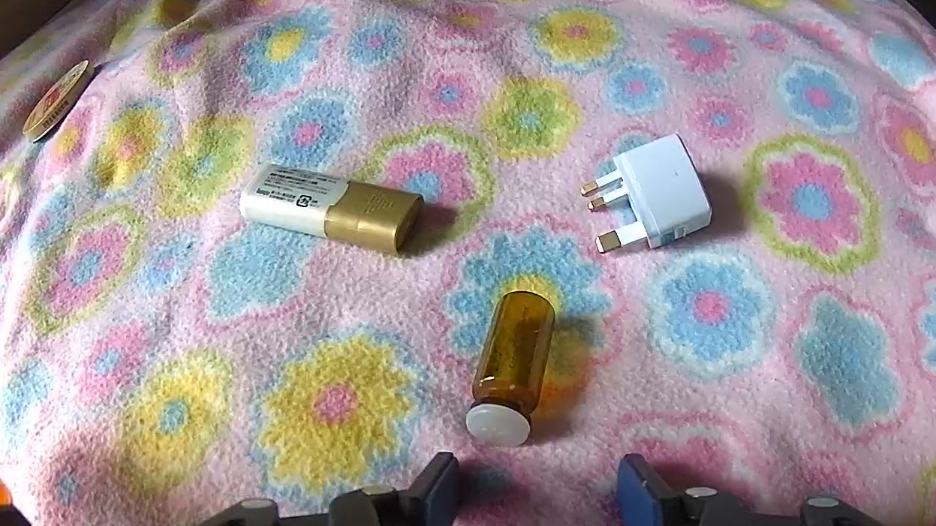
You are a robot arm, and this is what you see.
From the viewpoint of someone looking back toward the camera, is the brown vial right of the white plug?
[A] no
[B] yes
B
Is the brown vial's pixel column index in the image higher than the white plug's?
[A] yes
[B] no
B
